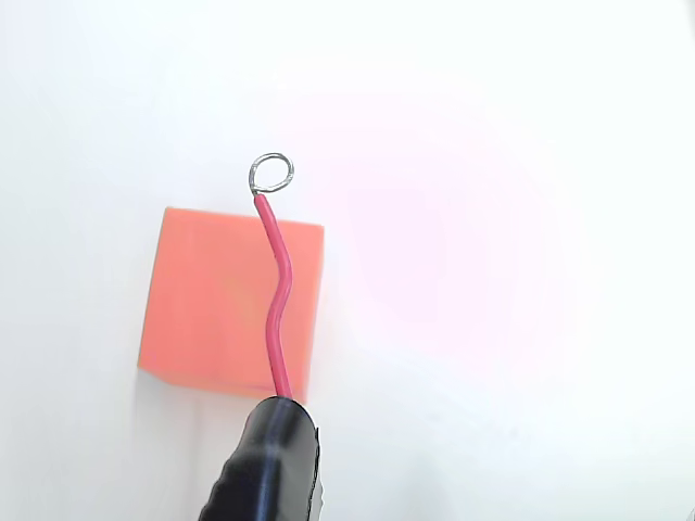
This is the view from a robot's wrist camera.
**Question:** Between point 151,413 and point 616,164, what's closest to the camera? Format: JSON
**Answer:** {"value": "point 151,413"}

**Question:** Between point 568,140 and point 409,487, what's closest to the camera? Format: JSON
**Answer:** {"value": "point 409,487"}

**Question:** Where along the depth axis is point 632,331, counting from the camera, in cm? Format: JSON
**Answer:** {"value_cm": 28.0}

**Question:** Guess how far point 566,458 is from the lens. I need it in cm. Format: JSON
**Answer:** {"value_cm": 26.4}

**Question:** how far is it point 409,487 to point 151,413
I need it in cm. Format: JSON
**Answer:** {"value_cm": 9.7}

**Question:** Give the depth of point 382,345 relative to the camera. I need it in cm. Format: JSON
**Answer:** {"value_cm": 27.0}

